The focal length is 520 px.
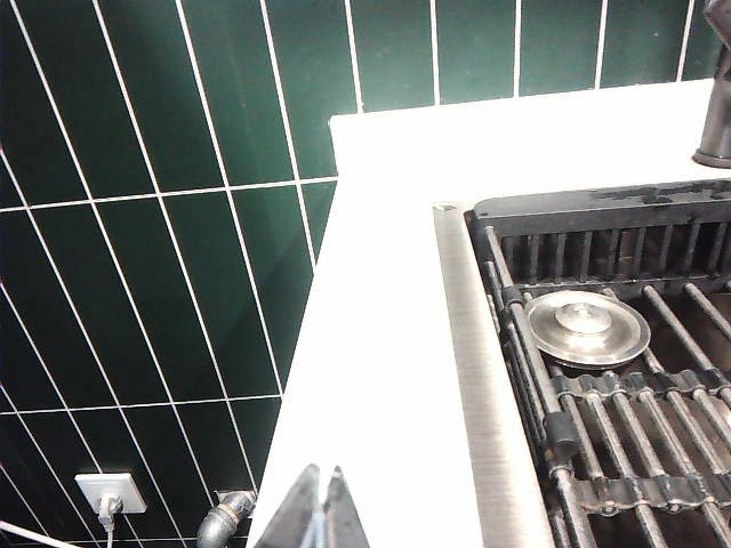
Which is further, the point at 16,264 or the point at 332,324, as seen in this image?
the point at 16,264

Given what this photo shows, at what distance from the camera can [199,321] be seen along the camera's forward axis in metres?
0.658

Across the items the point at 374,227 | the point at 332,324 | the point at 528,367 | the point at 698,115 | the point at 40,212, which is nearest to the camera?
the point at 528,367

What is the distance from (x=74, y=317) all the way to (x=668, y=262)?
664 mm

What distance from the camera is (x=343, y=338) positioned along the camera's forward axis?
0.292 metres

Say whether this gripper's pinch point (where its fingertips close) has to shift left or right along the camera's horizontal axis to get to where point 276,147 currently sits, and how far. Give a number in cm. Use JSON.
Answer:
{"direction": "left", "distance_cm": 9.4}

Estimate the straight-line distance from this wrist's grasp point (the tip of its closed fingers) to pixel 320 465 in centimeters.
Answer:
12.8

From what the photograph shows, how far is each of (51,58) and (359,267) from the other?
392 millimetres

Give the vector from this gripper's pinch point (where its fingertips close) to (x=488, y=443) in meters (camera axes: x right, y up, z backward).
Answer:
(0.057, -0.033, -0.124)

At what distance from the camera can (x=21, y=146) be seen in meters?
0.550

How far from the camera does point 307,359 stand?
0.279 meters

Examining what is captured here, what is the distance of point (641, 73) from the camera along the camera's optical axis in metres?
0.498

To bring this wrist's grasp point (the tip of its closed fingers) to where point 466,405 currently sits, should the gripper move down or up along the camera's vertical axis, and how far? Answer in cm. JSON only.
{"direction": "down", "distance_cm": 2.2}

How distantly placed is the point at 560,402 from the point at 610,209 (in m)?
0.157

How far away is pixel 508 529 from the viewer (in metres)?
0.184

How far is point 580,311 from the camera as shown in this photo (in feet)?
1.220

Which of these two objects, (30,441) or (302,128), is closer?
(302,128)

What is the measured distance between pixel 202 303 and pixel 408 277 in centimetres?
38.5

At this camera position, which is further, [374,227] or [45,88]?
[45,88]

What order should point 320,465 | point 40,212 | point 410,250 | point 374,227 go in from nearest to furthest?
point 320,465 < point 410,250 < point 374,227 < point 40,212

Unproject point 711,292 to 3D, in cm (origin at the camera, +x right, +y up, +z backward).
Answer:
(27.0, -1.4, -41.9)

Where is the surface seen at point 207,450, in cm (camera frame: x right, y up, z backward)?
(-25.0, -26.1, -77.4)

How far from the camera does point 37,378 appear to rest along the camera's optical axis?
71.4 centimetres

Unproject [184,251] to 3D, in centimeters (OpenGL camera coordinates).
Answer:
(-22.3, 2.8, -60.8)

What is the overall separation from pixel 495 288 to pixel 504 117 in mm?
233

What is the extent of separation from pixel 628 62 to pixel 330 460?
0.470 metres

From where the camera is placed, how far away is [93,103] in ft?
1.722
